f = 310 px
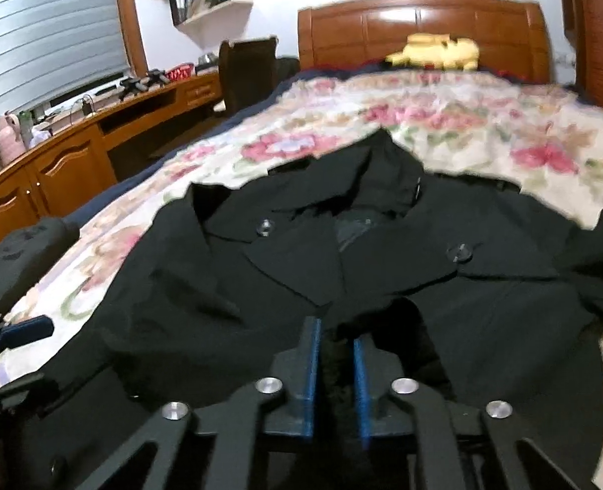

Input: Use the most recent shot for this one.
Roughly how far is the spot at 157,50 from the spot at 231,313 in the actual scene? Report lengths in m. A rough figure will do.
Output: 2.1m
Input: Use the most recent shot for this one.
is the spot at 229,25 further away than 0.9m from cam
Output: yes
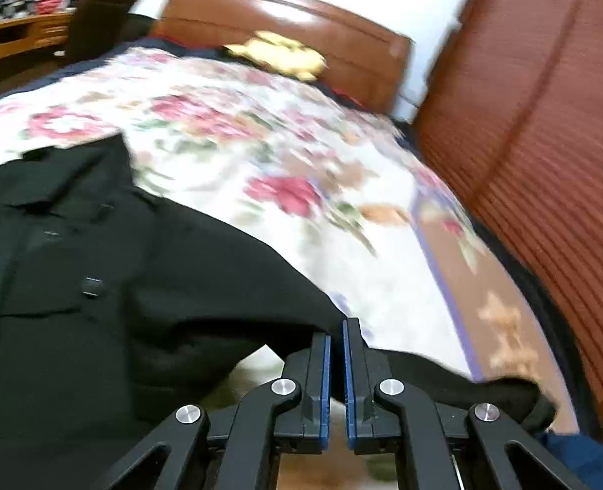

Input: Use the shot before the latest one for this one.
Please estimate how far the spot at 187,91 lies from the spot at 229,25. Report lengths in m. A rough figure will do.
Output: 0.6m
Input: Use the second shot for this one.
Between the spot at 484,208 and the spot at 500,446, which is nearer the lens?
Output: the spot at 500,446
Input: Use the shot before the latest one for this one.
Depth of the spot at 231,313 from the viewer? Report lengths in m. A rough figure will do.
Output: 0.2m
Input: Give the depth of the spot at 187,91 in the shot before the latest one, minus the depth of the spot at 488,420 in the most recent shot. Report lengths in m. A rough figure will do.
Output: 1.3m
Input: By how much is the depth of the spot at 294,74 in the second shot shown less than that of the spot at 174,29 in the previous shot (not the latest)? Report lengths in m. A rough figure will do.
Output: 0.3m
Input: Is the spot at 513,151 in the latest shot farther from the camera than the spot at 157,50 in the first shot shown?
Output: no
